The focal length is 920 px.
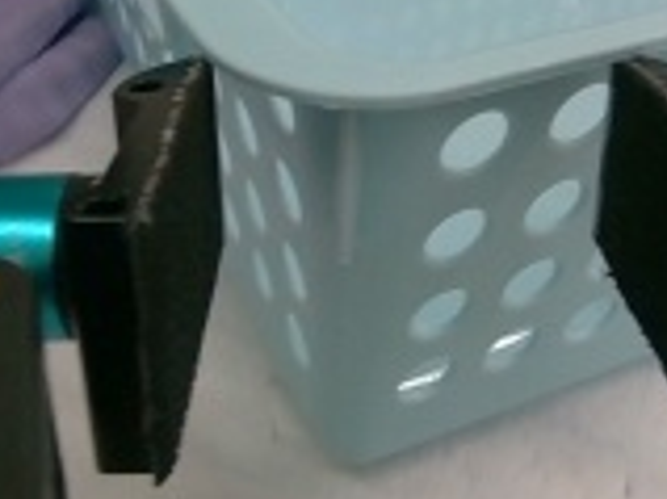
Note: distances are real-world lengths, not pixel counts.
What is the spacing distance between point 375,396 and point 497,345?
20 mm

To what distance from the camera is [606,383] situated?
0.173 m

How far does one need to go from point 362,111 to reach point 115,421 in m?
0.038

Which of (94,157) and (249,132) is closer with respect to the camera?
(249,132)

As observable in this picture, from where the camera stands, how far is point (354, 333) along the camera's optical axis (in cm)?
12.2

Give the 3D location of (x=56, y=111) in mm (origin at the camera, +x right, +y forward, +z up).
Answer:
(-66, 217, 33)

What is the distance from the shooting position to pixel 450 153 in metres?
0.104

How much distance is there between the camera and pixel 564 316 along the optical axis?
14.5 cm

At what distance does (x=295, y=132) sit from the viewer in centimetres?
10.5

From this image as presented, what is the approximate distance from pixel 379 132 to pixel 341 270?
21 mm

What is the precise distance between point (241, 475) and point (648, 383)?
7.7cm

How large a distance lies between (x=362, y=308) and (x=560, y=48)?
41 mm

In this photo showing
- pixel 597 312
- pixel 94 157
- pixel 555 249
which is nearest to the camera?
pixel 555 249

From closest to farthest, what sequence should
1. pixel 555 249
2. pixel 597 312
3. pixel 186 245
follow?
pixel 186 245
pixel 555 249
pixel 597 312

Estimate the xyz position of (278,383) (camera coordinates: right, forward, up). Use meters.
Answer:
(-0.010, 0.170, -0.024)

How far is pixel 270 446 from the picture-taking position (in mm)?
162

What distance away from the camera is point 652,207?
0.090 m

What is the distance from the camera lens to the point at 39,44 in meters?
0.225

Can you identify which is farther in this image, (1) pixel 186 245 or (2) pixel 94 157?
(2) pixel 94 157

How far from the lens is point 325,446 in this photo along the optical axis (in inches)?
6.25

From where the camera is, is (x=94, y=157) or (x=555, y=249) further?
(x=94, y=157)

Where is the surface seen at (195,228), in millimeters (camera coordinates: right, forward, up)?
(-14, 90, 2)
